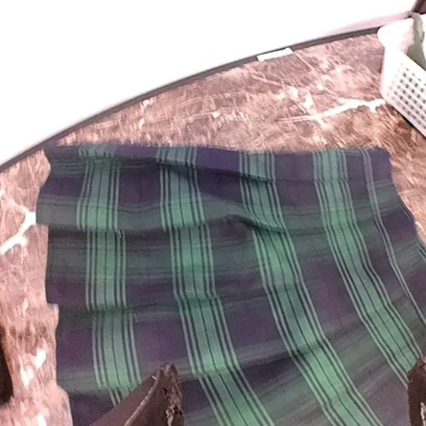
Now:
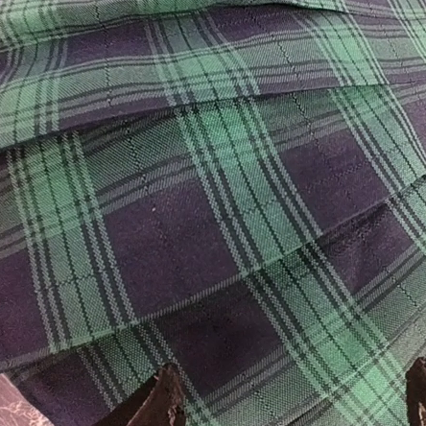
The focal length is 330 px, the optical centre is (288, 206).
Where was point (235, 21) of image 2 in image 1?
[256, 373]
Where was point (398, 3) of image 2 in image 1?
[363, 307]
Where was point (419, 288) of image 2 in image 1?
out of view
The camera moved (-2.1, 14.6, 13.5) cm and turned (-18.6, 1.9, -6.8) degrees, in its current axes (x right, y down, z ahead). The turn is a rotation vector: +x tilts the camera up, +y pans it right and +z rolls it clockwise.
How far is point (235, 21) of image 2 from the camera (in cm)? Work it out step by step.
Same point in image 1: (256, 373)
Lens distortion: too large to triangulate
Depth by eye ≈ 15.3 cm
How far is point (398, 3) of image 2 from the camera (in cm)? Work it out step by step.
Same point in image 1: (363, 307)
Lens distortion: too large to triangulate
Depth by eye ≈ 19.2 cm
